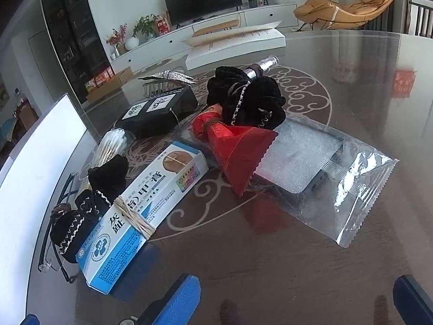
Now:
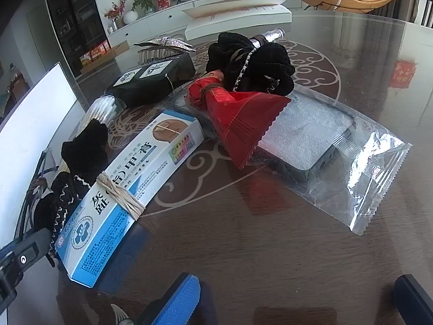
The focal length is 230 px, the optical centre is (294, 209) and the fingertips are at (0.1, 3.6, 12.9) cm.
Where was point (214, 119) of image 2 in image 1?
[215, 152]
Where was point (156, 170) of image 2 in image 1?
[165, 197]
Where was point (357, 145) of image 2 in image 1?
[343, 166]
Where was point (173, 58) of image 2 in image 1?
[176, 92]
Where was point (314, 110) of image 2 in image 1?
[306, 136]
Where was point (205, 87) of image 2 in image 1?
[206, 122]
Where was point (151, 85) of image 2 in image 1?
[158, 118]
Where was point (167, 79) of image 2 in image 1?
[172, 113]
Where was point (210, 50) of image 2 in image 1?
[209, 85]
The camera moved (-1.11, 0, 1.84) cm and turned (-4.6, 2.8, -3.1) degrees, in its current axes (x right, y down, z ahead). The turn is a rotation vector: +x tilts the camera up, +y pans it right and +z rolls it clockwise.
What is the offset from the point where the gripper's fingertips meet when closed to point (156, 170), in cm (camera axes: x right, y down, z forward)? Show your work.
Same point in image 1: (165, 197)
Lens distortion: too large to triangulate
Estimated depth: about 13.7 cm
Right of the camera: about -9.6 cm
Down from the camera: about -2.7 cm
Offset = (right, down, depth) - fingertips = (-9.6, -2.7, 13.7) - (0.1, 3.6, 12.9) = (-9.7, -6.3, 0.8) cm
If I closed now, would that point be between the fingertips? no
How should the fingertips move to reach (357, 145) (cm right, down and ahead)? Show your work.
Same point in image 1: (343, 166)
Lens distortion: small
Without the rotation = (343, 166) rotated by (4.6, -2.8, 3.1) degrees = (335, 150)
Shift in x = 335 - 357 = -22 px
Pixels from centre = 335 - 294 = 41 px
Depth = (focal length * move right - pixels from centre * move ahead) / shift = (230 * (-1.11) - 41 * 1.84) / (-22) = (-255.3 - 75.44) / (-22) = -330.74 / (-22) = 15.0 cm
Right of the camera: about 4.3 cm
Down from the camera: about -4.4 cm
Offset = (right, down, depth) - fingertips = (4.3, -4.4, 15.0) - (0.1, 3.6, 12.9) = (4.2, -8.0, 2.1) cm
If I closed now, would that point be between the fingertips? no
